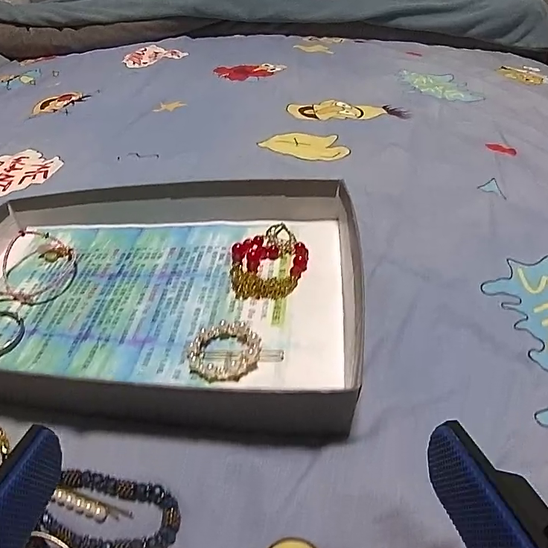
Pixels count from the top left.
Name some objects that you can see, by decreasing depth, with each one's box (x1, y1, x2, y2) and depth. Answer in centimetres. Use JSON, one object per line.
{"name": "red beaded bracelet", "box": [230, 223, 309, 299], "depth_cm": 31.4}
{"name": "silver bangle", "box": [185, 319, 262, 383], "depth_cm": 24.0}

